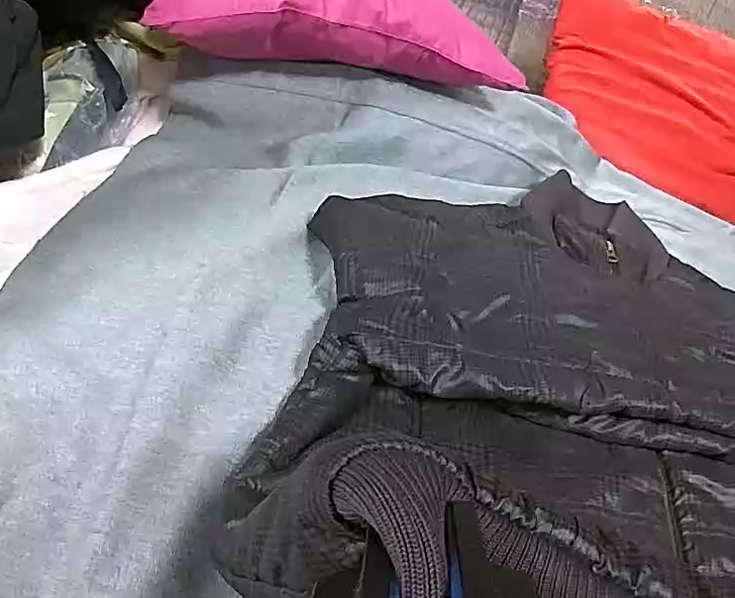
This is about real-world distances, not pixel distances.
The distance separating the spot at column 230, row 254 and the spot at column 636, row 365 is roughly 30.4 cm.
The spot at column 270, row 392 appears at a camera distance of 35.4 cm.
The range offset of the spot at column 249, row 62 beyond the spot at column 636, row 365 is 24.6 cm.
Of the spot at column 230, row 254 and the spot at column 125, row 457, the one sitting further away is the spot at column 230, row 254.
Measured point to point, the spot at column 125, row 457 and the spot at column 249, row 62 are 47.3 cm apart.
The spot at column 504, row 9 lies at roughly 100.6 cm from the camera.
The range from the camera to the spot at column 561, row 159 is 72.3 cm.
